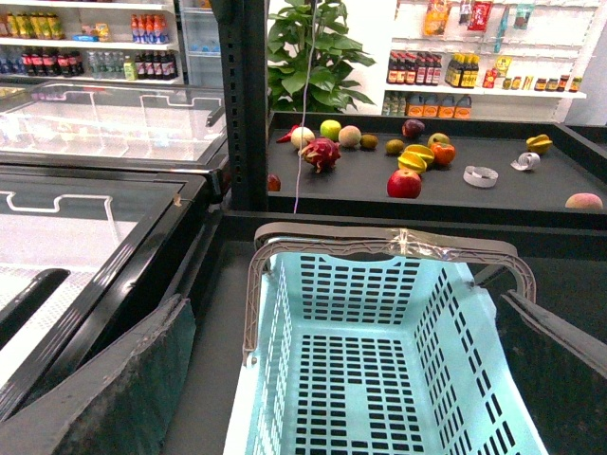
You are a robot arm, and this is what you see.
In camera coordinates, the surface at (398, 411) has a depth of 21.9 inches.
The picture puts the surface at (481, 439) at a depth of 16.5 inches.
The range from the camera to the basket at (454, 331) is 20.2 inches.
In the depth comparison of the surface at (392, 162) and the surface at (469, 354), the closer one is the surface at (469, 354).
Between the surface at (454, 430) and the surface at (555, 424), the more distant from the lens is the surface at (454, 430).
